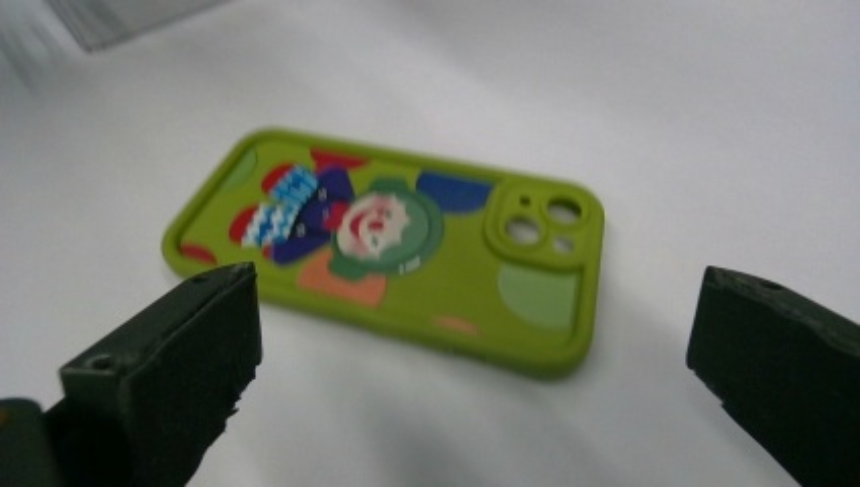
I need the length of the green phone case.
about 14.9 cm
